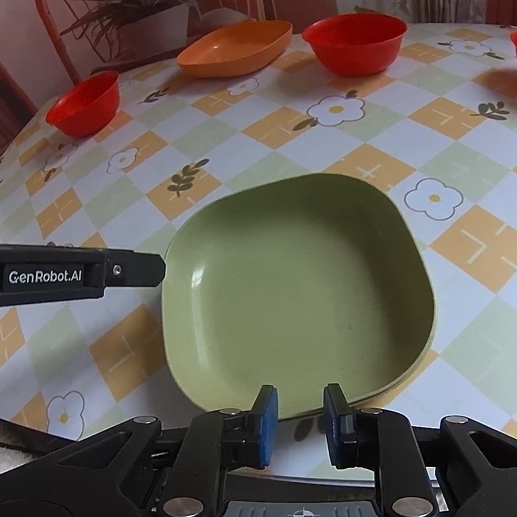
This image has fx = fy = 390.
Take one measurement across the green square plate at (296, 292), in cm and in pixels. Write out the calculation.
True size ≈ 13.9 cm
Opposite edges: (163, 331), (424, 263)
Apparent size = √((424 − 163)² + (331 − 263)²) = 270 px
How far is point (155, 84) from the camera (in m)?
0.48
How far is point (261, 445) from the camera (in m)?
0.09
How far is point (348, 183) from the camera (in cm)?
21.2
